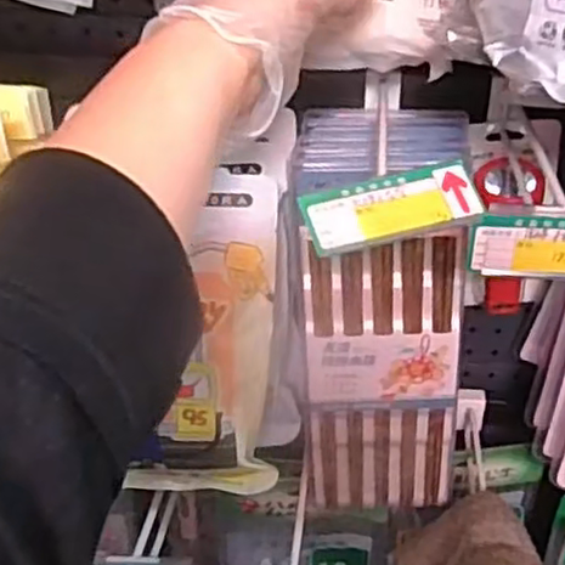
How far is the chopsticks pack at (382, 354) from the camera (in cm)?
60.9
